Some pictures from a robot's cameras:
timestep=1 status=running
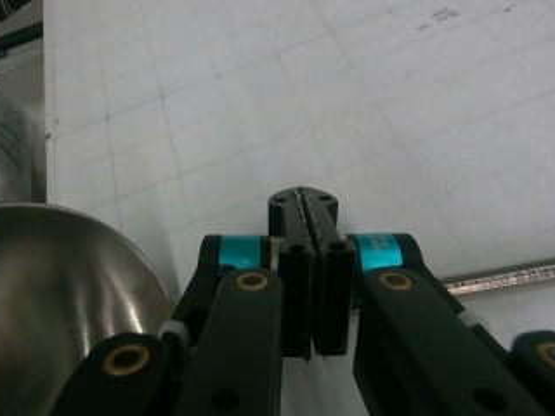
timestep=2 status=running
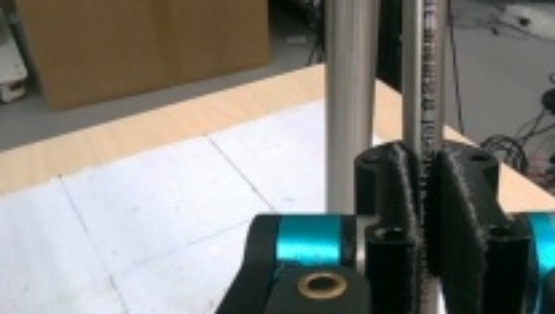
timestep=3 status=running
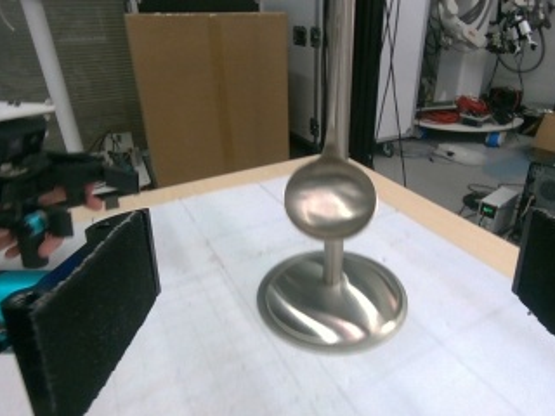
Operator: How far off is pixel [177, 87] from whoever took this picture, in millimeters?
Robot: 1739mm
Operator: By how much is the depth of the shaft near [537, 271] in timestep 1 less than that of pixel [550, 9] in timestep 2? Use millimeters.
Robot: 2491mm
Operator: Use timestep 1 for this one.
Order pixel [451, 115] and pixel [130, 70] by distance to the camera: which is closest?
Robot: Pixel [451, 115]
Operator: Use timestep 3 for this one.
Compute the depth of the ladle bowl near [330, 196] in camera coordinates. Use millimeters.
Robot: 294mm
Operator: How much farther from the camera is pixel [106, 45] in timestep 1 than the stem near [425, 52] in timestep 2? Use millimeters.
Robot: 62mm
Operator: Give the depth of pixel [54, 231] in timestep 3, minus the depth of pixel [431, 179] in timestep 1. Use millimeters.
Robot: 189mm
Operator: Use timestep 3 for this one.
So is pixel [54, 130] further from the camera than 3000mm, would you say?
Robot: No
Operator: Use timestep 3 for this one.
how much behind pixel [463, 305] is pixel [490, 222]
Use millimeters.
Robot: 1212mm
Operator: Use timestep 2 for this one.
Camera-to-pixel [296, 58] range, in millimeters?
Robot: 2100mm
